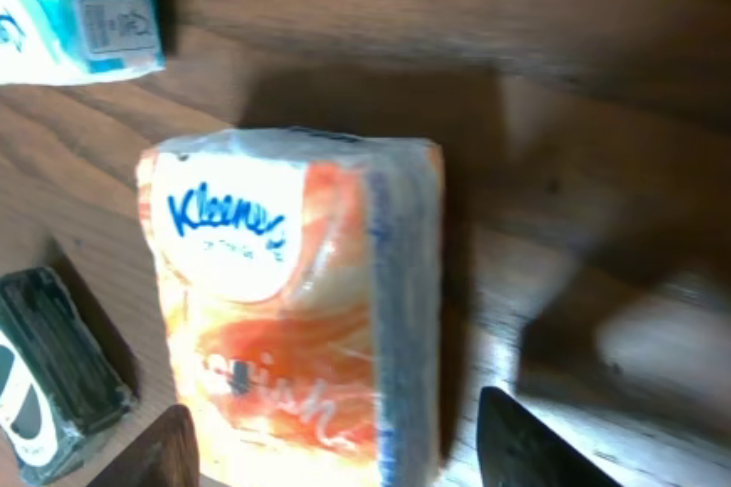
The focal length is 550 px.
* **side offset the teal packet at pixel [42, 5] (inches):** 2.2 left
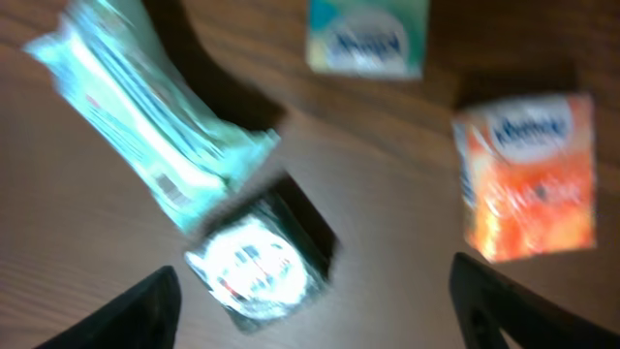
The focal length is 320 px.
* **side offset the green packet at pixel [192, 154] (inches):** 2.2 left
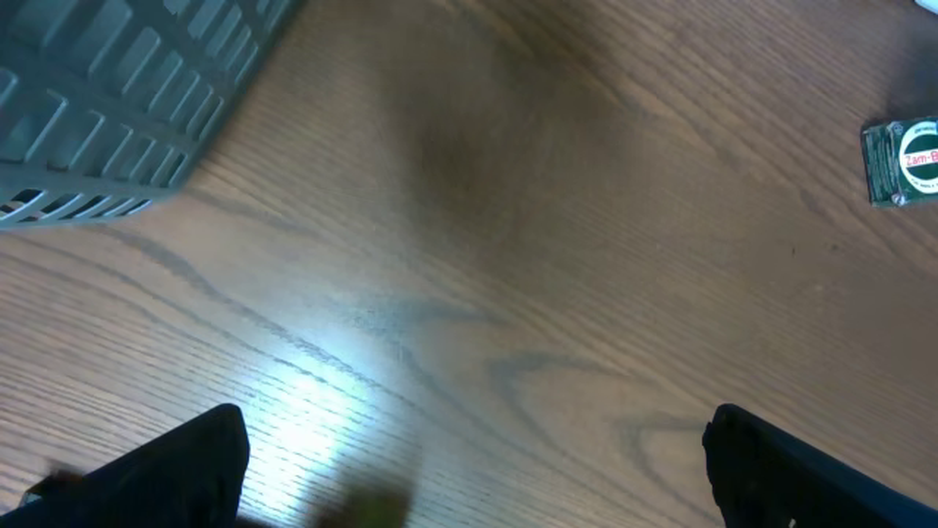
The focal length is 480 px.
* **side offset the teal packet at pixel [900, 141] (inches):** 12.9 right
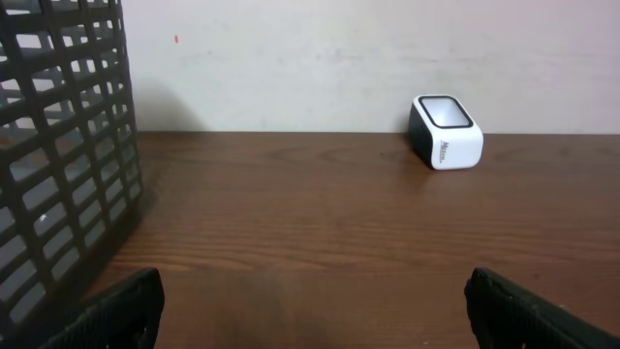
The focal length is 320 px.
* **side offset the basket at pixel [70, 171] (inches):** 7.5 left
